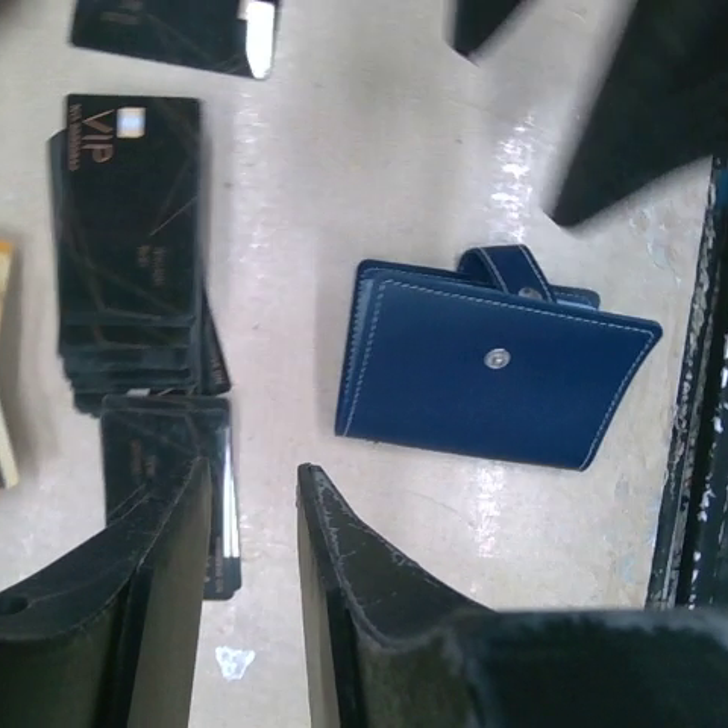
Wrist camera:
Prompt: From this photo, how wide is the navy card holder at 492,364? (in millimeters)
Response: 105 mm

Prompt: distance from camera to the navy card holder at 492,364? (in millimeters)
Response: 243 mm

